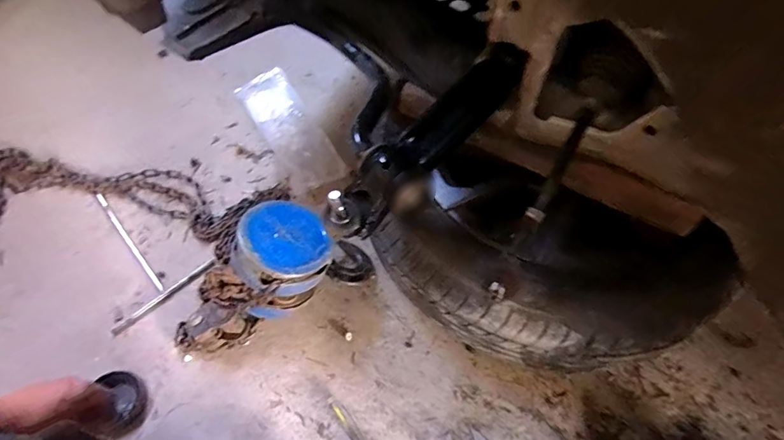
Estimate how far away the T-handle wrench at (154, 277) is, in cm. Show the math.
Edge pixels: (111, 207), (112, 334)
Physical size across the view ≈ 23.3 cm
Size in pixels = √((112 − 111)² + (334 − 207)²) = 127 px
Focal length ≈ 410 px
Distance = focal length × physical size / size in pixels = 410 × 23.3 / 127 = 75.2 cm
